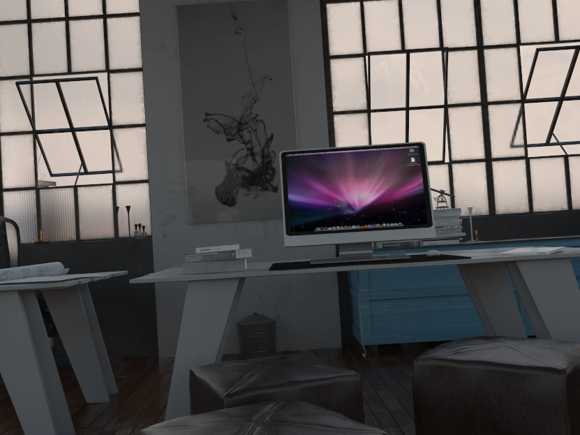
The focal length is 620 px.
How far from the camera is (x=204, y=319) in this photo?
2580mm

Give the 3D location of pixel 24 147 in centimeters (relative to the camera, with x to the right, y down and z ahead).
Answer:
(-213, -56, 488)

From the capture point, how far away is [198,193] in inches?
180

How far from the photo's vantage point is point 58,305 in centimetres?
333

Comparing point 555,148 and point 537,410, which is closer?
point 537,410

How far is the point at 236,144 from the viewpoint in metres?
4.59

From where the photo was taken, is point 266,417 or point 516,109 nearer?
point 266,417

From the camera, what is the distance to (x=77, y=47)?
194 inches

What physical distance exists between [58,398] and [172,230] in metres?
1.99

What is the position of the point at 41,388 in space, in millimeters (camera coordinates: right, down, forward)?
(-1038, 715, 2543)

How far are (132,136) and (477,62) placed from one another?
2817 millimetres

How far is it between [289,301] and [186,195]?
1.09 m

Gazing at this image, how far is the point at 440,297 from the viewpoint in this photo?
165 inches

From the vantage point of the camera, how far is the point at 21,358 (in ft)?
8.37

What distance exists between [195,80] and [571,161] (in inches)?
119

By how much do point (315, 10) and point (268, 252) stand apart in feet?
6.05

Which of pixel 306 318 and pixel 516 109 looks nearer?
pixel 306 318

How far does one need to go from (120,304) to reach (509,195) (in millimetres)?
3167

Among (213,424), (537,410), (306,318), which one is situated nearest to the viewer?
(213,424)

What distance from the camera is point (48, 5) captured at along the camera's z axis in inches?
194

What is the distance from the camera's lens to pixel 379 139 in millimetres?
5043

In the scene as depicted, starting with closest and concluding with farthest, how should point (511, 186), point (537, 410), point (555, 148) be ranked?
point (537, 410) → point (511, 186) → point (555, 148)

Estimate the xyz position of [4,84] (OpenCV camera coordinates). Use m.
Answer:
(-2.30, -1.07, 4.90)
